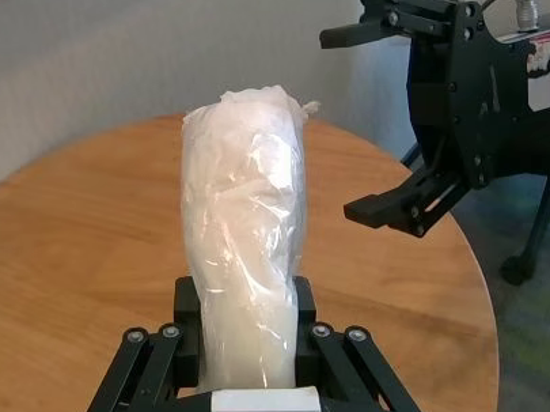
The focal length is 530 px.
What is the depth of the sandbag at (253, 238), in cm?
16.3
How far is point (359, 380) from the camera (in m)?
0.126
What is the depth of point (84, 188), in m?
0.635
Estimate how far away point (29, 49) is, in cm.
67.4
